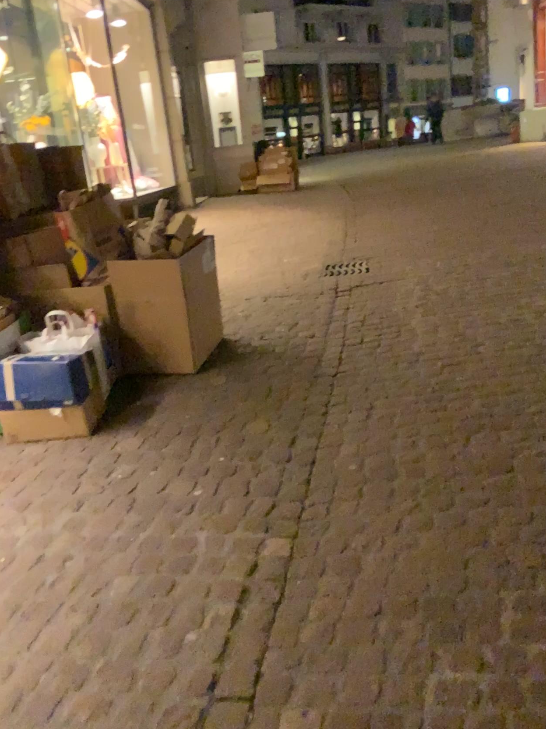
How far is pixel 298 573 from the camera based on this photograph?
2076mm

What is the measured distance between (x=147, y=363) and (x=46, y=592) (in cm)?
172

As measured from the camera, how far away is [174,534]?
92.2 inches

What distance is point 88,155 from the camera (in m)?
4.22

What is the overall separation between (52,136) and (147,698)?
3.28m

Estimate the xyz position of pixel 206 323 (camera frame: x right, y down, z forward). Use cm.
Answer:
(-35, -22, 367)

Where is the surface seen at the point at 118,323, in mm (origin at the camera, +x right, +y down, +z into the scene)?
(-822, -217, 3685)

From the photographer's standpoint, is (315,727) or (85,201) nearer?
(315,727)

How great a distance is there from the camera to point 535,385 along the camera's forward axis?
2903mm

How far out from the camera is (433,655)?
1680 millimetres

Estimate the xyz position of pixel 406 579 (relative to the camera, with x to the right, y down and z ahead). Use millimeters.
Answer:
(379, 607, 1954)

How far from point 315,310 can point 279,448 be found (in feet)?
5.91

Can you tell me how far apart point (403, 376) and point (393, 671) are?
1.77m

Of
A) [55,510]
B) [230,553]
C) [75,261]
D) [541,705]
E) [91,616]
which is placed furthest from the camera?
[75,261]

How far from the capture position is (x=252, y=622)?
1910 millimetres

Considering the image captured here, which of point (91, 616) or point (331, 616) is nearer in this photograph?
point (331, 616)

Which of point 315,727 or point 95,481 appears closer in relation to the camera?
point 315,727

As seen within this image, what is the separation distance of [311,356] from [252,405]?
2.06ft

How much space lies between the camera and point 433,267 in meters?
4.94

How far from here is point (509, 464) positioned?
239 cm

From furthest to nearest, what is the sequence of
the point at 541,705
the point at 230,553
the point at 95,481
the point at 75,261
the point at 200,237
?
the point at 200,237 > the point at 75,261 > the point at 95,481 > the point at 230,553 > the point at 541,705

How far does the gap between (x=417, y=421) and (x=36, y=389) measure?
1.65m

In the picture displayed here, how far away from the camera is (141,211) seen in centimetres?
407
